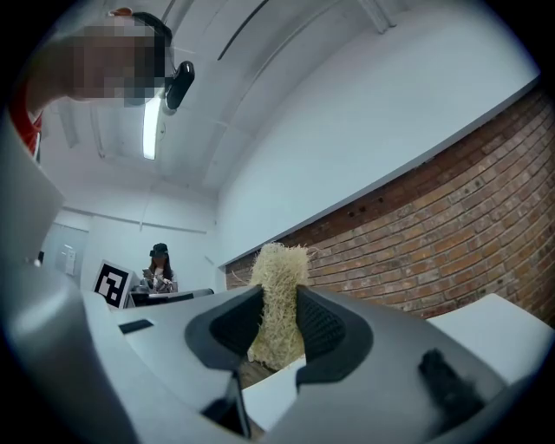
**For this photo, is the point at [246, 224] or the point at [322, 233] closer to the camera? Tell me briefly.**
The point at [322, 233] is closer to the camera.

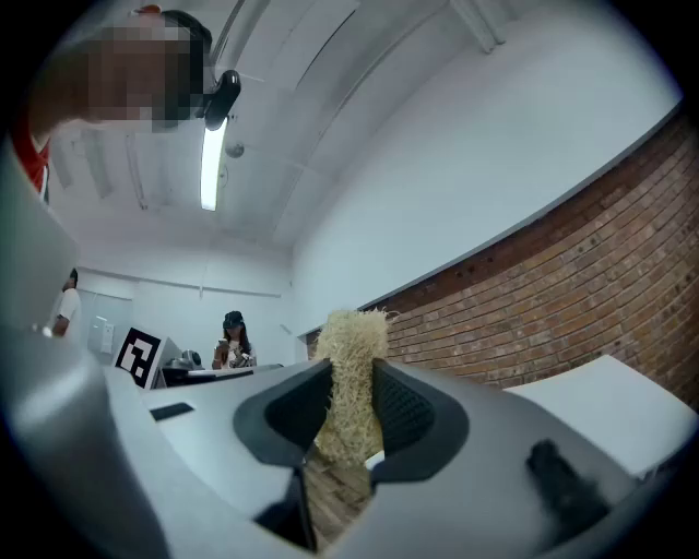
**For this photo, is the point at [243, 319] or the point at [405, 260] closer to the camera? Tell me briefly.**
The point at [405, 260] is closer to the camera.

